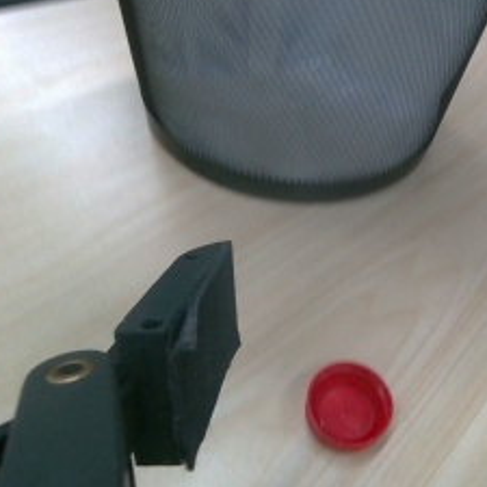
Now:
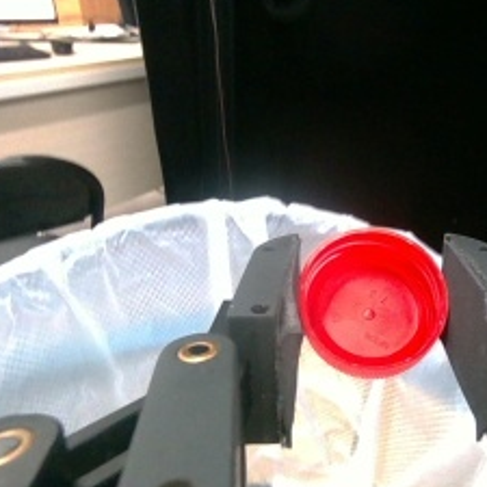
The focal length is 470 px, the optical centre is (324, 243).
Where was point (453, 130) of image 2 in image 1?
out of view
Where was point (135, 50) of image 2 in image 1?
out of view
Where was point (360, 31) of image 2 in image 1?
out of view
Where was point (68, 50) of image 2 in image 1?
out of view
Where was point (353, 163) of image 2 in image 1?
out of view
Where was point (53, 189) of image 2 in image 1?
out of view
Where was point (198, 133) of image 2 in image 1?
out of view
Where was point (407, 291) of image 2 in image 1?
moved
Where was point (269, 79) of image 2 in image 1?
out of view
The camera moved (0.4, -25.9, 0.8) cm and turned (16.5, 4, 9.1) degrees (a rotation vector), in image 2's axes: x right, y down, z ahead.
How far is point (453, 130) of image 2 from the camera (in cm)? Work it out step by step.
Match in image 1: out of view, so can't triangulate
Estimated depth ≈ 119.9 cm
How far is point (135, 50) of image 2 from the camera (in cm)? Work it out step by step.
Match in image 1: out of view, so can't triangulate
Estimated depth ≈ 160.0 cm
